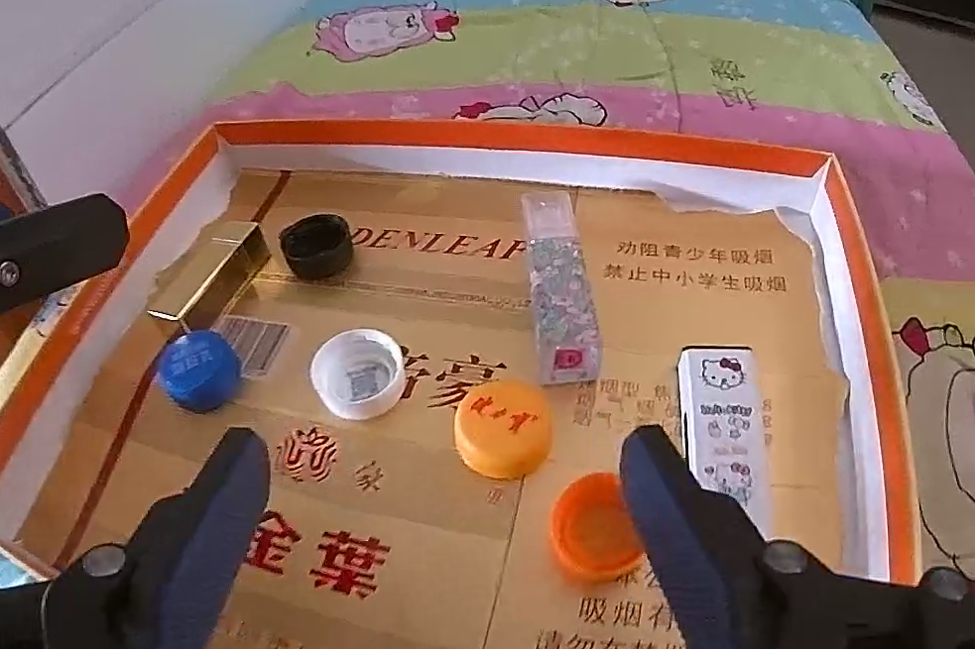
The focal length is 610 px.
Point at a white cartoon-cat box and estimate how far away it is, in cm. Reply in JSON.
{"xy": [724, 421], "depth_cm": 16.7}
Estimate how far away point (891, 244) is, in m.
0.22
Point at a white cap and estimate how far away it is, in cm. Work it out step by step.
Position in the image: (359, 374)
Endpoints: (353, 329), (361, 421)
Apparent span = √((361 - 353)² + (421 - 329)²) = 92 px
True span ≈ 3.2 cm
Depth = focal length · true span / apparent span = 610 · 3.2 / 92 = 21.2 cm
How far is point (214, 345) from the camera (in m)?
0.21
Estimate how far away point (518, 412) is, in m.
0.18
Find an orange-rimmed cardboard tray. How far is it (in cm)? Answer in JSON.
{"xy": [516, 134], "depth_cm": 25.8}
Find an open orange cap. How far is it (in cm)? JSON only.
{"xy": [590, 535], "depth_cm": 15.6}
